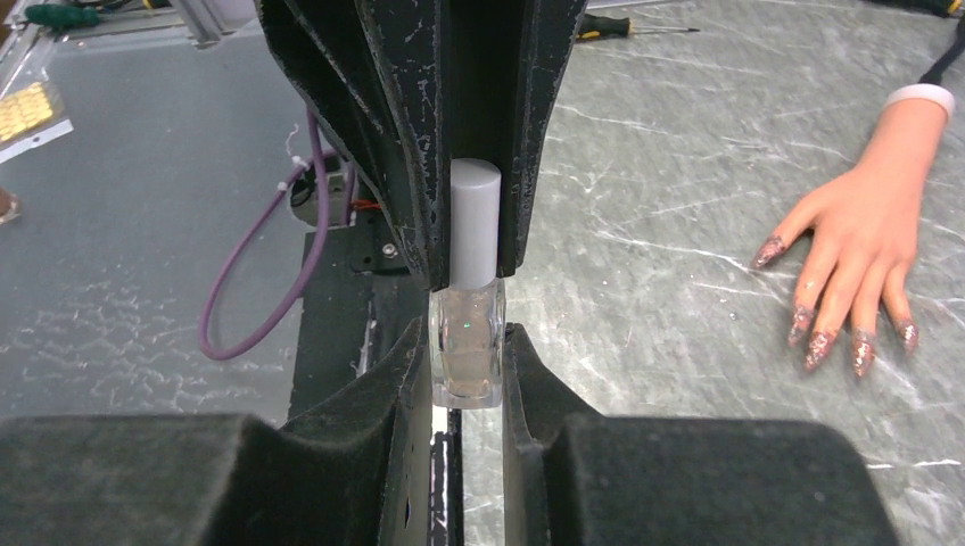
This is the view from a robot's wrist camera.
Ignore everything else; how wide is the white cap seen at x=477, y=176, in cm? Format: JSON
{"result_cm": 1.1}

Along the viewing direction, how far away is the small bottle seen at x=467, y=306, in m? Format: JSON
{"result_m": 0.129}

